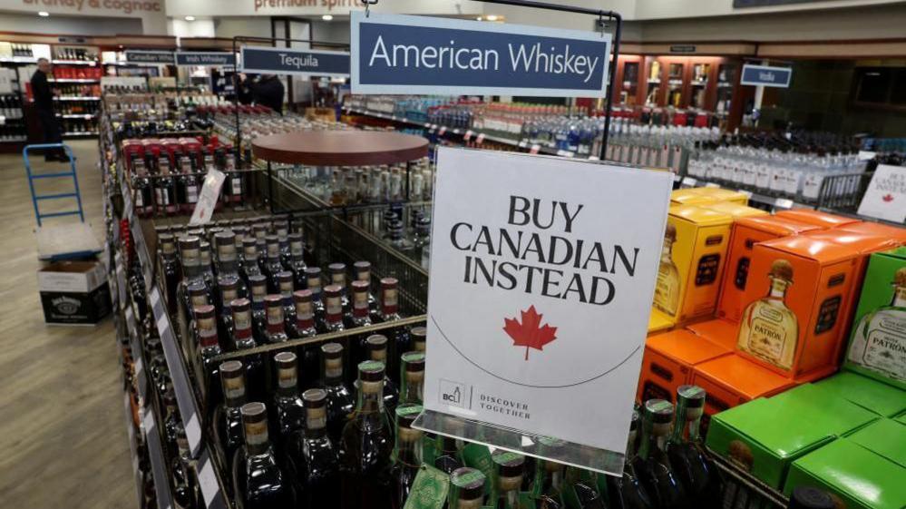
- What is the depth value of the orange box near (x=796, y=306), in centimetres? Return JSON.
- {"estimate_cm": 123.9}
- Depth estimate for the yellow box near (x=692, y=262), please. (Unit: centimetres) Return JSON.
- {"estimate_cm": 141.2}
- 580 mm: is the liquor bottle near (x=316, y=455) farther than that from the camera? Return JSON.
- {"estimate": true}
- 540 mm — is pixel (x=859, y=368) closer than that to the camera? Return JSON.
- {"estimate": false}
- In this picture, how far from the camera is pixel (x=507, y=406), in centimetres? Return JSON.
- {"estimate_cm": 90.6}
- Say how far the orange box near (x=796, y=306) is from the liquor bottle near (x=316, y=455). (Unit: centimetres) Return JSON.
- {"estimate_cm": 81.7}
